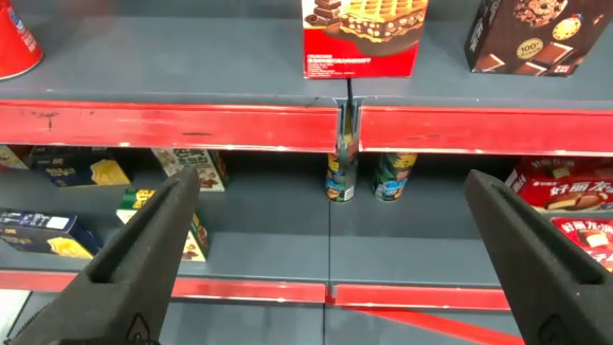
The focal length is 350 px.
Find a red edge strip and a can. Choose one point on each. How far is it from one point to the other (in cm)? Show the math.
Red edge strip: at (32, 280), depth ≈ 67.6 cm
Can: at (394, 165), depth ≈ 67.2 cm
Offset in the image plane ≈ 73.8 cm
Depth offset = 67.6 - 67.2 = 0.4 cm
Distance = √(offset in the image plane² + depth offset²) = √(73.8² + 0.4²) = 73.8 cm
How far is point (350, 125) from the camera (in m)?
0.313
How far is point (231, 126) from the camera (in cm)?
31.2
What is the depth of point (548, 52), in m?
0.311
